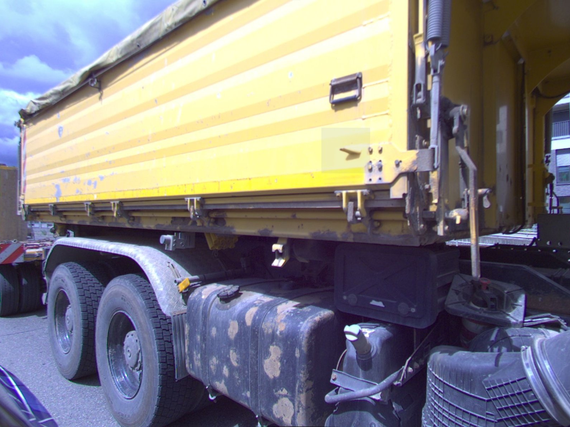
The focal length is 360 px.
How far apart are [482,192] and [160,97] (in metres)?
1.45

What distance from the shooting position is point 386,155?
3.62 ft

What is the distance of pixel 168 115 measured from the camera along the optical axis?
1.69 meters

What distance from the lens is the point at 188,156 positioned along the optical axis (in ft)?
6.87

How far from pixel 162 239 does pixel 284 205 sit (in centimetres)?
163

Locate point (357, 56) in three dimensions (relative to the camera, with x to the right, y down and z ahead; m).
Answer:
(0.22, -0.46, 1.07)

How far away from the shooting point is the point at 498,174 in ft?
3.91

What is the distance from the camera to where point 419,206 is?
1299 mm

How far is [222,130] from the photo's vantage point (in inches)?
76.9

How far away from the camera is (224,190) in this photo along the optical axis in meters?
1.94

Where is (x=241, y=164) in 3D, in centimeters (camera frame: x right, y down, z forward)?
(-23, -25, 190)

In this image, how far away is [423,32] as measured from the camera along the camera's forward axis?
1038 millimetres

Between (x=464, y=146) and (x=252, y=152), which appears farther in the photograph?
(x=252, y=152)

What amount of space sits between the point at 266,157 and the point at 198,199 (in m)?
0.59

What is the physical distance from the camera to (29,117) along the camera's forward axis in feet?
13.3

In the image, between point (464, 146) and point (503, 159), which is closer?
point (503, 159)

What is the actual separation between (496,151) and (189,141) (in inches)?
62.2

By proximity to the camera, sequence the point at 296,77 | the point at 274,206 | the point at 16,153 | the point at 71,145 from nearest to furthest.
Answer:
1. the point at 296,77
2. the point at 274,206
3. the point at 71,145
4. the point at 16,153

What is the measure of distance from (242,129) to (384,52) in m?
0.97

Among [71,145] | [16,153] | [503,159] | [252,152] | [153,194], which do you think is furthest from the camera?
[16,153]

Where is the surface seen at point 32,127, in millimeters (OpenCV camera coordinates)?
(-2655, -877, 3840)

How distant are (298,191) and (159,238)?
5.64 ft

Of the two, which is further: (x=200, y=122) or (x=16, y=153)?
(x=16, y=153)
